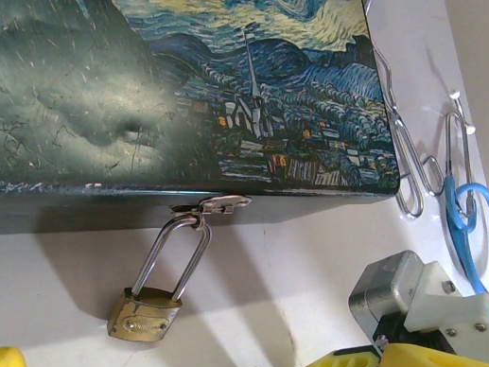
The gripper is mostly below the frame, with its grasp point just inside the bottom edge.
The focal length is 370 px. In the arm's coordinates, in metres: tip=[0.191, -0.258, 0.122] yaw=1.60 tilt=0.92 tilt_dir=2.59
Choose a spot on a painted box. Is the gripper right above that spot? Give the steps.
Painted box: at (130, 85)
Going straight down, the gripper lands at: (75, 345)
Offset right in the image ≈ -0.017 m, after correcting for the viewing angle (in raw pixels, the point is right of the landing spot)
Offset up in the image ≈ 0.084 m
Image right, in the arm's axes = (cos(yaw), sin(yaw)) = (cos(1.60), sin(1.60)) = (-0.029, 1.000)
Image up, in the arm's axes = (-sin(yaw), cos(yaw)) = (-1.000, -0.029)
Move = offset right * image right + offset up * image up = -0.017 * (-0.029, 1.000) + 0.084 * (-1.000, -0.029) = (-0.084, -0.019) m
New position = tip + move = (0.191, -0.258) + (-0.084, -0.019) = (0.107, -0.277) m
Distance to move = sqrt((-0.084)^2 + (-0.019)^2) = 0.086 m
Lined up (within 0.02 m)? 0.086 >= 0.02, so no
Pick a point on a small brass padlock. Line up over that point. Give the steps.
Small brass padlock: at (144, 317)
Going straight down, the gripper lands at: (75, 345)
Offset right in the image ≈ 0.024 m
Offset up in the image ≈ 0.012 m
Image right, in the arm's axes = (cos(yaw), sin(yaw)) = (cos(1.60), sin(1.60)) = (-0.029, 1.000)
Image up, in the arm's axes = (-sin(yaw), cos(yaw)) = (-1.000, -0.029)
Move = offset right * image right + offset up * image up = 0.024 * (-0.029, 1.000) + 0.012 * (-1.000, -0.029) = (-0.013, 0.024) m
New position = tip + move = (0.191, -0.258) + (-0.013, 0.024) = (0.178, -0.234) m
Distance to move = sqrt((-0.013)^2 + 0.024^2) = 0.027 m
Lined up before the move (within 0.02 m)? 0.027 >= 0.02, so no
